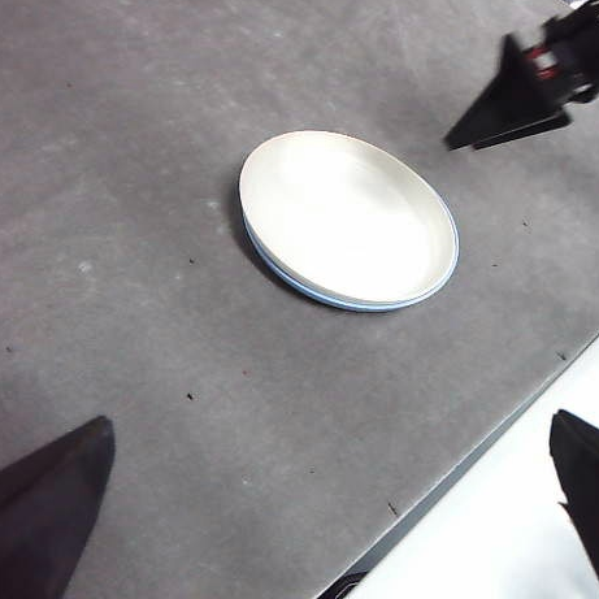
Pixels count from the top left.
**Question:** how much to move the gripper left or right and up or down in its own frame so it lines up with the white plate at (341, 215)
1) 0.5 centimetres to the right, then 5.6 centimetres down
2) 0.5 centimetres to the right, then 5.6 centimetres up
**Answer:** 1)

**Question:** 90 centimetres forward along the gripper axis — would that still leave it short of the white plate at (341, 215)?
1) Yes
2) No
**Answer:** 2)

